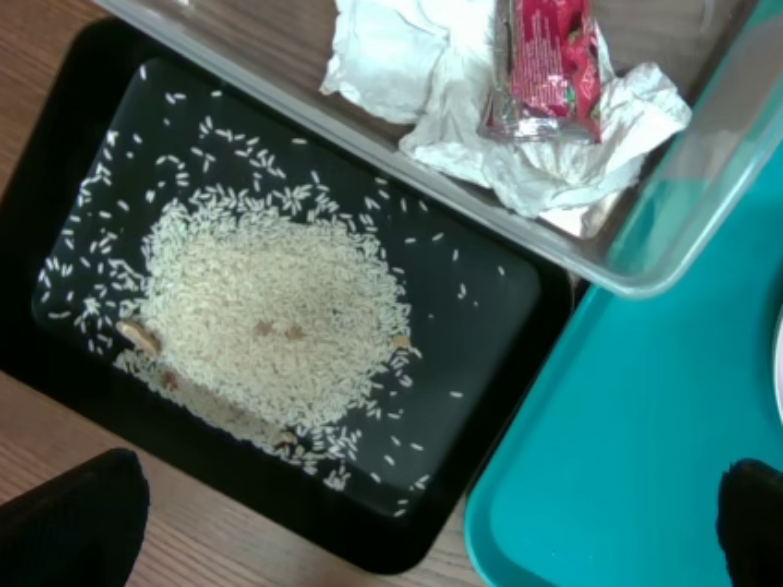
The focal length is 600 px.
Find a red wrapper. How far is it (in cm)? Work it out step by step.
Pixel: (542, 106)
Edge pixels: (495, 39), (597, 39)
Size in pixels = 597 − 495 = 102 px
Real size ≈ 4.5 cm
Distance = focal length × real size ÷ size in pixels = 600 × 4.5 ÷ 102 = 26.5 cm
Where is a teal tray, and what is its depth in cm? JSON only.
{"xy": [649, 408], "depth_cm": 32.5}
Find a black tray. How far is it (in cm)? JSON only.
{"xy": [383, 539], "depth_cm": 33.0}
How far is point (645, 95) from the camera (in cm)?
26.6
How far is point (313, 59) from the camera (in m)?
0.31
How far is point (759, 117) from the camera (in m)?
0.21
